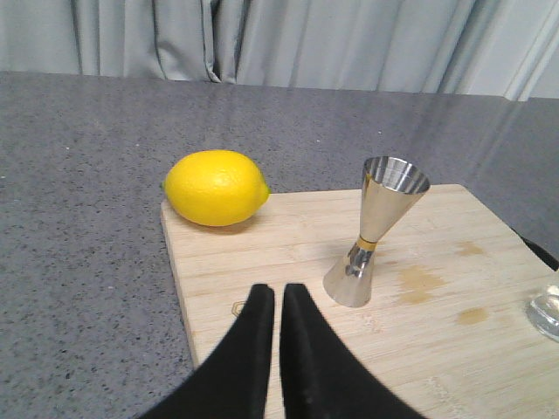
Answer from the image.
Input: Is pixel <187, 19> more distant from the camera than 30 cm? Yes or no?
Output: yes
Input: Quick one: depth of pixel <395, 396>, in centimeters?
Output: approx. 6.8 cm
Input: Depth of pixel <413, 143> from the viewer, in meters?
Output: approx. 0.671 m
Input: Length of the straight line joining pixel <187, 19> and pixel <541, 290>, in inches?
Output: approx. 21.5 in
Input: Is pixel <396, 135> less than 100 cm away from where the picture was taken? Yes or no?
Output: yes
